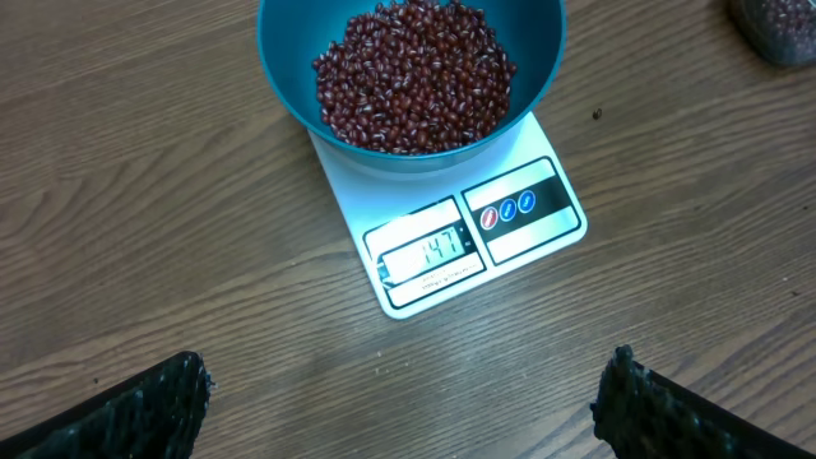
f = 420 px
Along the gripper's pointing direction, would the scale at (478, 242) lie beyond a 34 cm advance?
A. Yes B. No
B. No
If the gripper were to line up with the scale at (478, 242), would it shift left or right?
A. left B. right
B. right
